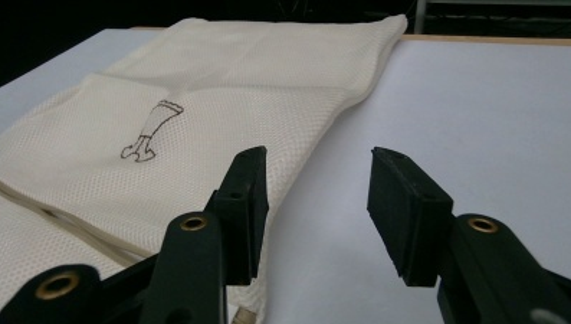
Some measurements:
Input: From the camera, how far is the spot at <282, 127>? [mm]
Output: 241 mm or so.
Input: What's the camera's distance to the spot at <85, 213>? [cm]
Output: Somewhere near 25.2 cm.
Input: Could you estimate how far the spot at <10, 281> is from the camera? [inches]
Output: 8.6 in or so.
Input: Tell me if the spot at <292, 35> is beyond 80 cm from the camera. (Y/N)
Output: N.
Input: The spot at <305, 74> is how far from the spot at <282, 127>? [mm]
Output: Estimated: 138 mm.
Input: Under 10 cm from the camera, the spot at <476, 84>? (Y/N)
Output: N.
